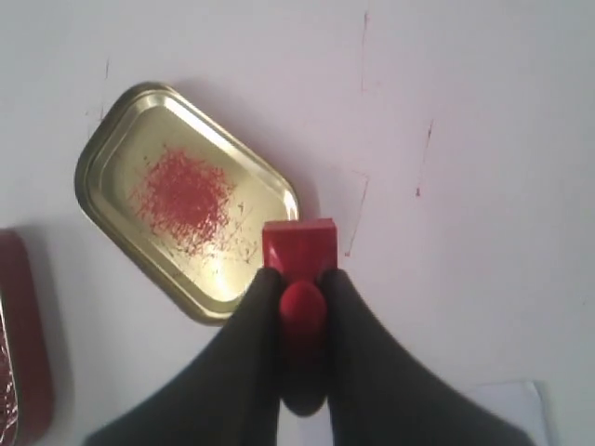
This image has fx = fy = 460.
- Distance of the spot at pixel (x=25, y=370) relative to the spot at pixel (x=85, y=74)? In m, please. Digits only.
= 0.181
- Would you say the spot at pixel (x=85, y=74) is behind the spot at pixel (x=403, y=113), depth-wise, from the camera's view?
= Yes.
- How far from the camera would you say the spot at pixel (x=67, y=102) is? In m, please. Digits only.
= 0.297
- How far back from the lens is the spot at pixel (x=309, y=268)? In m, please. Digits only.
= 0.116
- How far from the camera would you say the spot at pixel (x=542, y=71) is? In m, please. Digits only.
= 0.212
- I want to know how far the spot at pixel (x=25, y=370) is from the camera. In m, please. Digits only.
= 0.262
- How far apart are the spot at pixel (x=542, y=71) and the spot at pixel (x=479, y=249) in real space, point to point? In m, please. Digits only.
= 0.087
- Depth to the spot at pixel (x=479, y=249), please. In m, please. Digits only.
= 0.208
